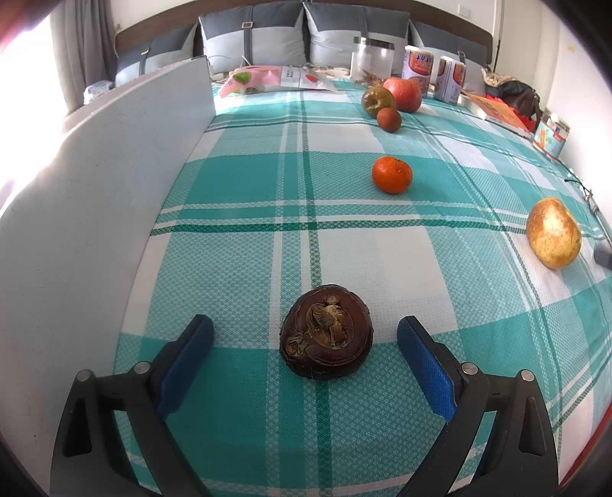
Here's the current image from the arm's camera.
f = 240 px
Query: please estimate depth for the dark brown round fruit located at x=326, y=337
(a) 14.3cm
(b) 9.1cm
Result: (b) 9.1cm
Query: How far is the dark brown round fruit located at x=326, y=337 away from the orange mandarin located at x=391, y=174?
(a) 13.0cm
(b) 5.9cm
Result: (a) 13.0cm
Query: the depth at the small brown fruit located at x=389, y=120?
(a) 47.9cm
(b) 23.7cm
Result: (b) 23.7cm
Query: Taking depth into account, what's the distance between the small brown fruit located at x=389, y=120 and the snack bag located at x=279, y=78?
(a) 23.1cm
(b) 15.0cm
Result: (a) 23.1cm
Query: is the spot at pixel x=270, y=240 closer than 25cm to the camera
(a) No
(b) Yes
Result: (b) Yes
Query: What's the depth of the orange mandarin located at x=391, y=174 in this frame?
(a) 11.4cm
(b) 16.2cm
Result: (b) 16.2cm
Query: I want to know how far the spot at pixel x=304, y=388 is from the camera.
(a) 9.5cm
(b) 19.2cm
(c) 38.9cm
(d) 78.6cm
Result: (a) 9.5cm
